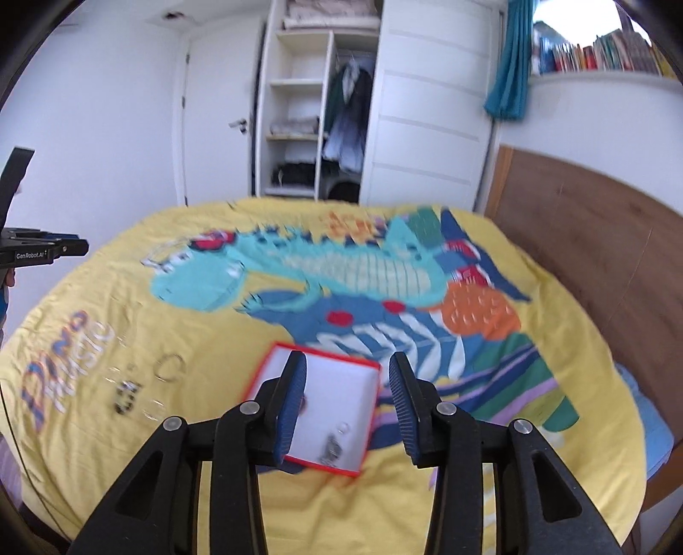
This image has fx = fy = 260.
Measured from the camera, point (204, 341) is 50.0 centimeters away.
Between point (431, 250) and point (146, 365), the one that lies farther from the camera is point (431, 250).
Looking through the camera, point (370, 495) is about 28.4 centimeters away.
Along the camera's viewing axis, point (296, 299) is 64.5 centimeters out.
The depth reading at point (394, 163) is 141.5 centimeters.
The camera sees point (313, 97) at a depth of 159.9 centimeters.
